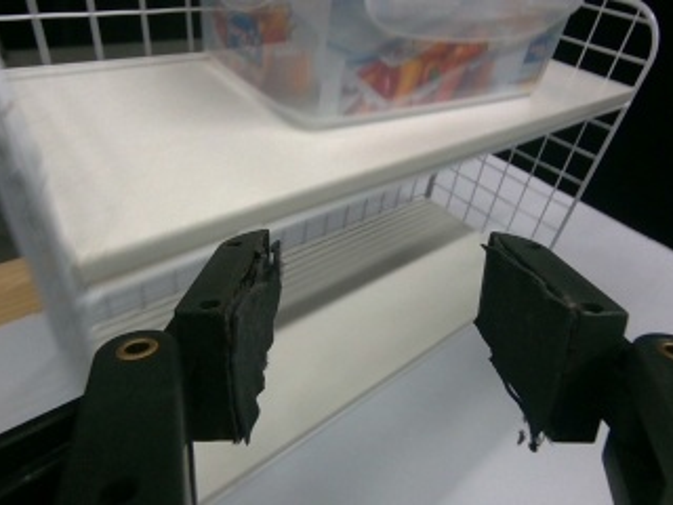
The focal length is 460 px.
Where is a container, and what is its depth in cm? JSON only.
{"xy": [385, 53], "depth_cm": 19.8}
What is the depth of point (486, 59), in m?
0.239
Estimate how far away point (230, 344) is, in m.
0.075
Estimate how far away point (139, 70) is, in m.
0.234
